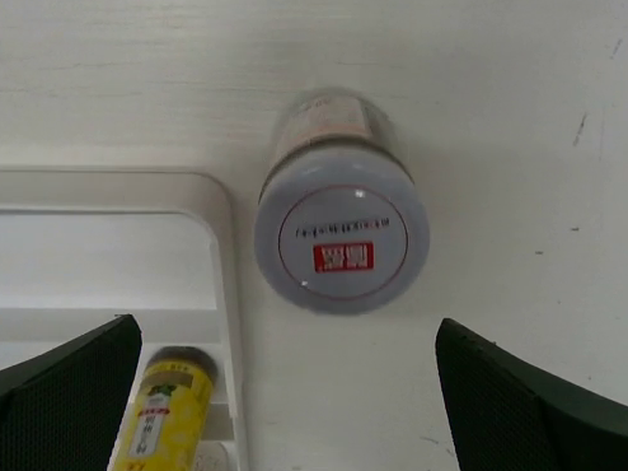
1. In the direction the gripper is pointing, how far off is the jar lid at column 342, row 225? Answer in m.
That'd be 0.035 meters.
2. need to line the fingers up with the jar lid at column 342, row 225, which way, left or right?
For the jar lid at column 342, row 225, it's right.
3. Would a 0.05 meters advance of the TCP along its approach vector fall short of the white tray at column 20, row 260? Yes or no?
yes
